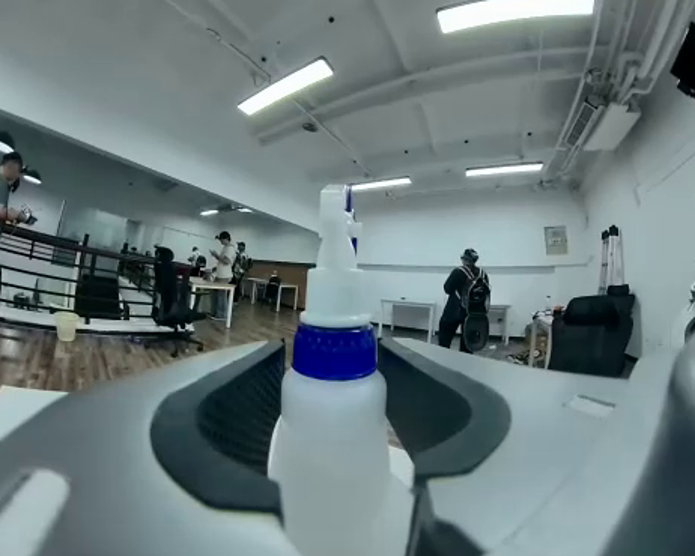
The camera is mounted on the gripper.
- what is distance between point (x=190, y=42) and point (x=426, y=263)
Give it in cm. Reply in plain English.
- approx 524 cm
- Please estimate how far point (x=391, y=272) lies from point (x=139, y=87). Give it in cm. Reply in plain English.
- Best guess: 536 cm.
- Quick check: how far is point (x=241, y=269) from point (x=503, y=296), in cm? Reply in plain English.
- They're about 507 cm apart.
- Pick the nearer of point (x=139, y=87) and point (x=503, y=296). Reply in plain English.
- Point (x=139, y=87) is closest.
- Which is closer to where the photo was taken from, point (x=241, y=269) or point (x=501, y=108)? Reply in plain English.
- Should be point (x=501, y=108).
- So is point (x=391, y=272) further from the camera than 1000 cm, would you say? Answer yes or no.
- No
